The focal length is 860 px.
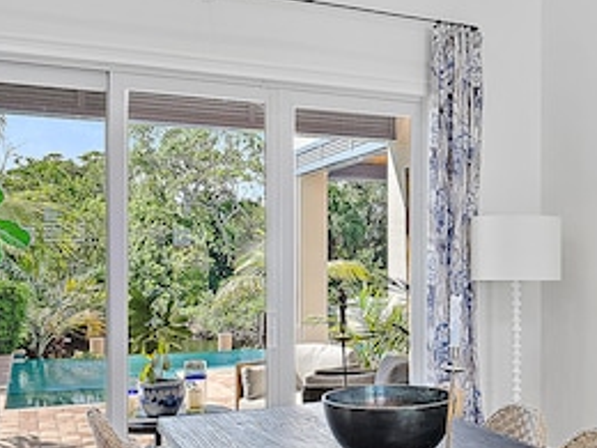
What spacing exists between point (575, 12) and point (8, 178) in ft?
10.9

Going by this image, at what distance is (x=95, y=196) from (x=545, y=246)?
247 cm

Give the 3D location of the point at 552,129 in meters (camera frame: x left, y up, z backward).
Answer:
(-1.62, 0.61, -5.37)

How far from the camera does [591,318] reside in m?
4.92

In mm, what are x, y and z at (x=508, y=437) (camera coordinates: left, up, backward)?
(-722, -737, -2855)

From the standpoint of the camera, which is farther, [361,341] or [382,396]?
[361,341]

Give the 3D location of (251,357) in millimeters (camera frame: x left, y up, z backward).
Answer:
(252, -756, -4929)

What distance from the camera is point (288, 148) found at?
5.05m

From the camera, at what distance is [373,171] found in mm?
5288

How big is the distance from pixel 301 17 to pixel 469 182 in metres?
1.36

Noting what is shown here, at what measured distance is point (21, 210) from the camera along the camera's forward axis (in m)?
4.67

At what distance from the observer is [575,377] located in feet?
16.5

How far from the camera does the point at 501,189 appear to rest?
5403 mm

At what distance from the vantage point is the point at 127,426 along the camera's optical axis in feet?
15.5

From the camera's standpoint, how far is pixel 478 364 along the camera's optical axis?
5.24 m

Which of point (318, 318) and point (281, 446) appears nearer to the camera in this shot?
point (281, 446)

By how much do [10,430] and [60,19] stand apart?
2075 mm

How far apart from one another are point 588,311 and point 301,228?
5.83 feet

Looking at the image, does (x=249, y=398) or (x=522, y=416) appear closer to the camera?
(x=522, y=416)

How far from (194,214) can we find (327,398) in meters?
2.45

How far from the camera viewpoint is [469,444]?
2.78 meters
